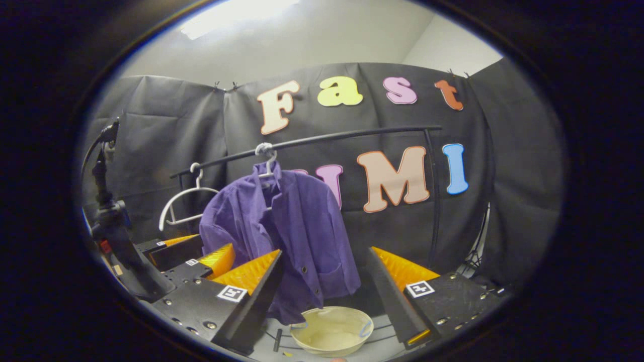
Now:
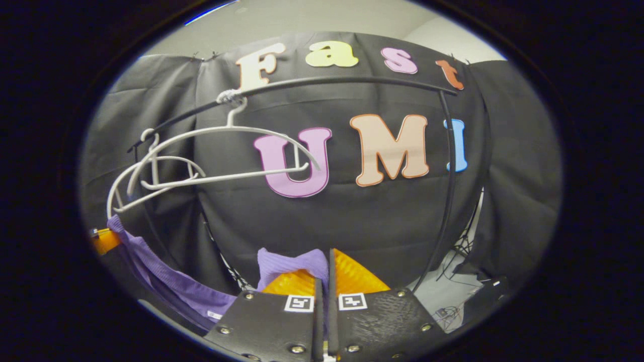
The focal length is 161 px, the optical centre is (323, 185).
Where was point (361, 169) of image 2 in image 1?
[368, 199]
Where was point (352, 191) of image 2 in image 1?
[361, 217]
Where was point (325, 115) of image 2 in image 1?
[337, 154]
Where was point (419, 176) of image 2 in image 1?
[420, 201]
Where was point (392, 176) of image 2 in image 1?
[395, 203]
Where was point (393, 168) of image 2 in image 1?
[396, 196]
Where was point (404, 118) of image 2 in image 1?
[404, 151]
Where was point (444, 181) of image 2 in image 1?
[445, 202]
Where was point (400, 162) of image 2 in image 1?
[401, 191]
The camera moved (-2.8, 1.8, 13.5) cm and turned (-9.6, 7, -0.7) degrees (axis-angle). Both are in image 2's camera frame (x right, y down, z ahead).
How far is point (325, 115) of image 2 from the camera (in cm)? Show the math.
Same point in image 1: (337, 154)
Lens distortion: too large to triangulate
Depth ~ 56.8 cm
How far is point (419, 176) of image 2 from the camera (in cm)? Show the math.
Same point in image 1: (420, 201)
Lens distortion: too large to triangulate
Depth ~ 62.3 cm
